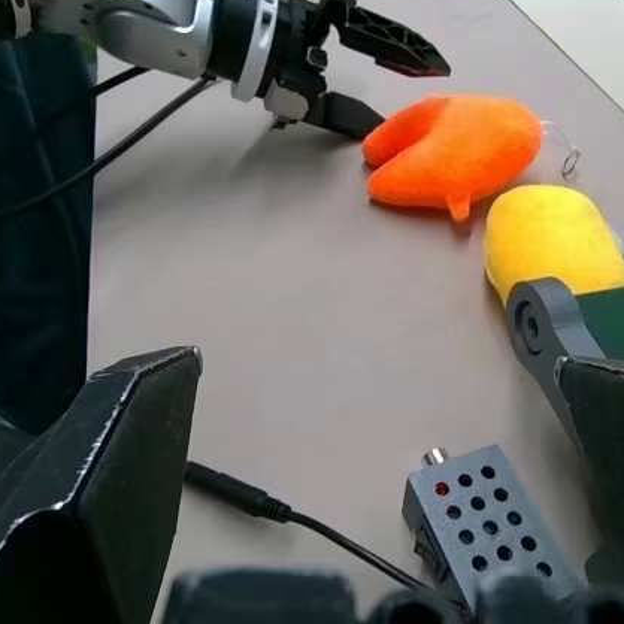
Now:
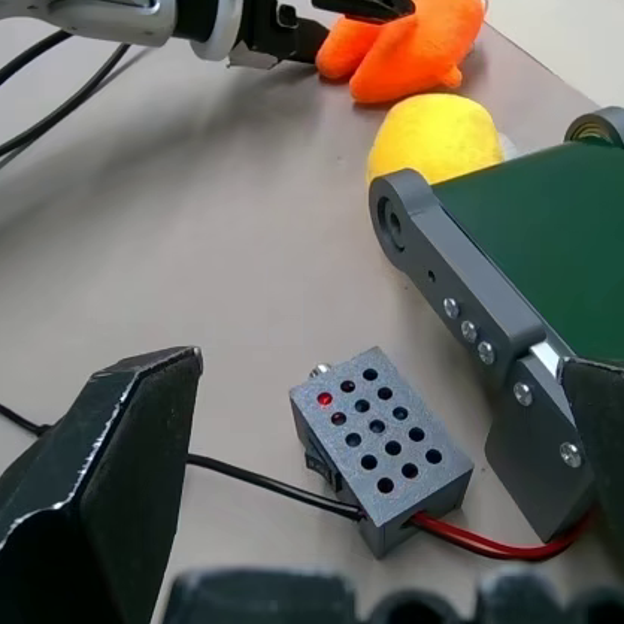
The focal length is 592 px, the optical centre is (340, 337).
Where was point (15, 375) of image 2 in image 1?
hidden
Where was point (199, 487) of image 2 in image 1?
[300, 545]
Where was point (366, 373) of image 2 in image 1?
[484, 470]
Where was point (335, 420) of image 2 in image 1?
[450, 512]
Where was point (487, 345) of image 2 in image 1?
hidden
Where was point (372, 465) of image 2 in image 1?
[482, 566]
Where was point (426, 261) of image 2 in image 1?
hidden
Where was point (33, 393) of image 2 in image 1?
hidden
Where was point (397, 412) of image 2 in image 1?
[511, 517]
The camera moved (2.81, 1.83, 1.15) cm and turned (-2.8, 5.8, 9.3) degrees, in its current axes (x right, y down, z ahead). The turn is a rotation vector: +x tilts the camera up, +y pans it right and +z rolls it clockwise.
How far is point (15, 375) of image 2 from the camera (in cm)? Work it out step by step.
Same point in image 1: hidden, so can't triangulate
Estimated depth ≈ 25.6 cm
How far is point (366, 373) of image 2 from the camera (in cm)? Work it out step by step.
Same point in image 1: (484, 470)
Lens distortion: small
Without the rotation = (484, 470) rotated by (2.8, -5.8, -9.3) degrees = (438, 418)
Shift in x = 438 − 366 = 72 px
Pixels from centre = 438 − 340 = 98 px
Depth = (focal length × move right − pixels from centre × move ahead) / shift = (592 × 2.81 − 98 × 1.15) / 72 = (1663.52 − 112.7) / 72 = 1550.82 / 72 = 21.5 cm
